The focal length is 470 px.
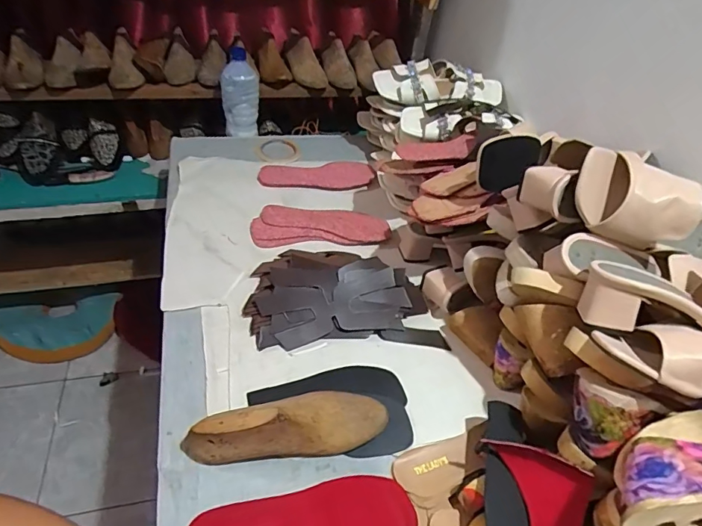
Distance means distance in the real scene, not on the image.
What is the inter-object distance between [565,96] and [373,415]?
2.261 ft

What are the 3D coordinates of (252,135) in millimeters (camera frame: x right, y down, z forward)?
(-247, -321, 1185)

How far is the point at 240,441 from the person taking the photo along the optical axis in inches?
21.31

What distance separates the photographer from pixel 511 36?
3.441 ft

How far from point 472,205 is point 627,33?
448 mm

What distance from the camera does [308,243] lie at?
2.829 feet

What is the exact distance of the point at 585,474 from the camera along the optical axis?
0.500m

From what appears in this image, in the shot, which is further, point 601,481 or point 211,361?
point 211,361

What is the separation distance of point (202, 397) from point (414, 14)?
1188 millimetres

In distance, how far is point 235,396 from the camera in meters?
0.620

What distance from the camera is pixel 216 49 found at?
4.089ft

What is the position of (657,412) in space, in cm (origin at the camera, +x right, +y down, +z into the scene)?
(31.8, 15.5, 48.7)

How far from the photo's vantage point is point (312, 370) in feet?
2.208

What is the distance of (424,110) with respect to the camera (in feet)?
2.934

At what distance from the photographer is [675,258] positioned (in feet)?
1.719

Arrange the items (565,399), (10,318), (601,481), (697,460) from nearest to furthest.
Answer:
(697,460) < (601,481) < (565,399) < (10,318)

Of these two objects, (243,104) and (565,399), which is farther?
(243,104)

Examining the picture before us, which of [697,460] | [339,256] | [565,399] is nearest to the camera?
[697,460]

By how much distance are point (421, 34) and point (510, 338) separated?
3.145ft

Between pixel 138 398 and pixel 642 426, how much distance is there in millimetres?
1413

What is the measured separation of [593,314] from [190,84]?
3.468ft

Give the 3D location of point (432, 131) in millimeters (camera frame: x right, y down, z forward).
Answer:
(152, -245, 874)

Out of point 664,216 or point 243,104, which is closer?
point 664,216
